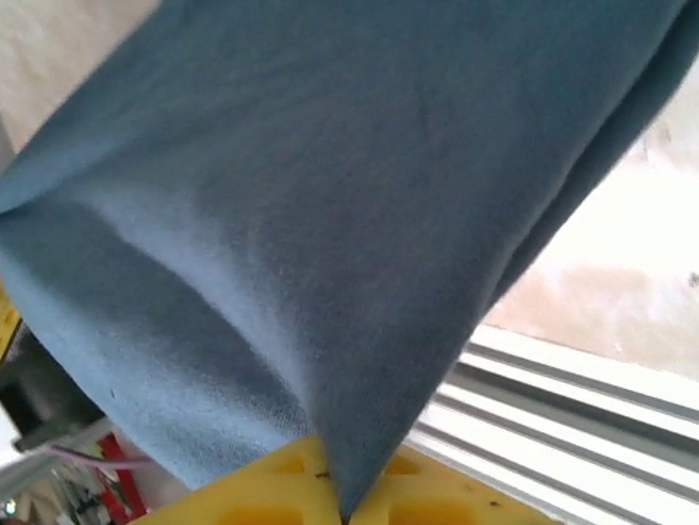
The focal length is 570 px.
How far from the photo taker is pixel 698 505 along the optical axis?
254 millimetres

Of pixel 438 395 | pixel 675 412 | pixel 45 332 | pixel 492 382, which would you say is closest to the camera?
pixel 45 332

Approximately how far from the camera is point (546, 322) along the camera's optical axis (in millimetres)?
268

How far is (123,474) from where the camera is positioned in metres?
0.85

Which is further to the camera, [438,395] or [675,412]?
[438,395]

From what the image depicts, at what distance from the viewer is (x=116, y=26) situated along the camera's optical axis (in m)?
0.40

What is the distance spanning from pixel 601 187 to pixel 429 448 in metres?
0.21

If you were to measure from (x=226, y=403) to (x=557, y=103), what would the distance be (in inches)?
4.76

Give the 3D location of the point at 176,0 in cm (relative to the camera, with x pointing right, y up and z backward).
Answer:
(-8.3, 12.5, -26.8)

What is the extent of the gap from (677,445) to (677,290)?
7.6 centimetres

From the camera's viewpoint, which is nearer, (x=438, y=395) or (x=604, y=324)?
(x=604, y=324)

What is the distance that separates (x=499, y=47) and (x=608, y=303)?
0.13 m

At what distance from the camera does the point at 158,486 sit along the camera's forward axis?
79.4 cm

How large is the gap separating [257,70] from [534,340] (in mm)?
177

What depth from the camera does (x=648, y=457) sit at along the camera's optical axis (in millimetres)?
261

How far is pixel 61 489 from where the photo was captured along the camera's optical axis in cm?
125.8

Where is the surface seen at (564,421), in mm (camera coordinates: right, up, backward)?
(107, -79, -285)

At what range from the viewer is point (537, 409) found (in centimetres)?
29.4

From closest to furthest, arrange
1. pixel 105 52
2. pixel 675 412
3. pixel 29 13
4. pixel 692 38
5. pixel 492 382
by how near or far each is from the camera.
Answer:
pixel 692 38, pixel 675 412, pixel 492 382, pixel 105 52, pixel 29 13

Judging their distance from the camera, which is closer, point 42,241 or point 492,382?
point 42,241

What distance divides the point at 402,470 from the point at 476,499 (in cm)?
1.2

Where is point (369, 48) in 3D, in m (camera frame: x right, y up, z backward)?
(0.007, 0.074, -0.197)

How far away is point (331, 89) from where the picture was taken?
193mm
